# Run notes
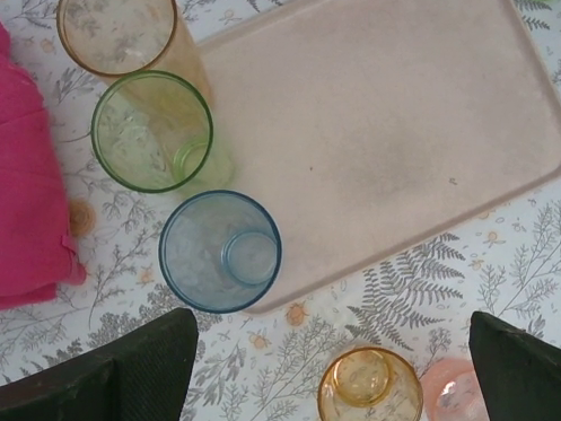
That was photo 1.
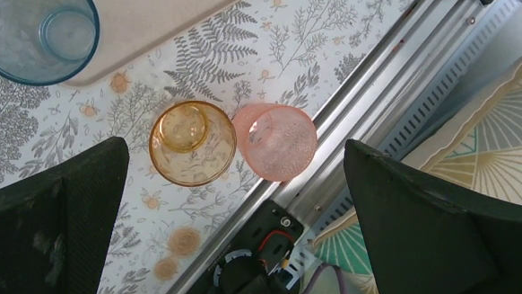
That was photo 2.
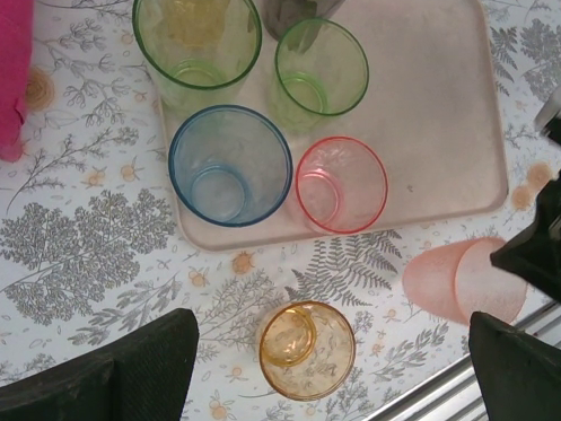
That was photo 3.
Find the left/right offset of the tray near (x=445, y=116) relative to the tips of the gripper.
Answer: right 131 mm
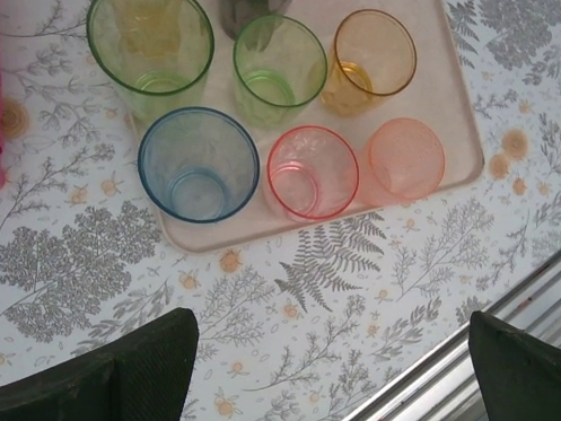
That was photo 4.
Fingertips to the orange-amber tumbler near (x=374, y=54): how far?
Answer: roughly 424 mm
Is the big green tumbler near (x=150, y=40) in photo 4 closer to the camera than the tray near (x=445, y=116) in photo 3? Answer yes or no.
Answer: yes
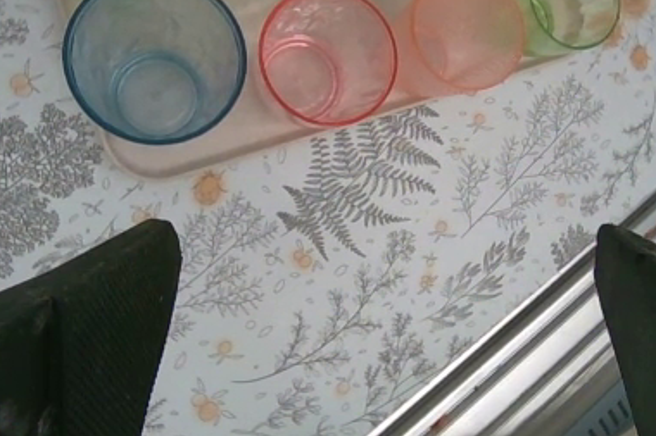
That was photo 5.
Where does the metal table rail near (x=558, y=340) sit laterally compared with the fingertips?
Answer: right 140 mm
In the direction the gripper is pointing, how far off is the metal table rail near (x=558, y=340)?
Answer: roughly 151 mm
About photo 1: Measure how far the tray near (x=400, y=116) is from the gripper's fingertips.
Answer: roughly 343 mm
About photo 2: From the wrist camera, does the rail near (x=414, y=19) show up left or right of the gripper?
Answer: right
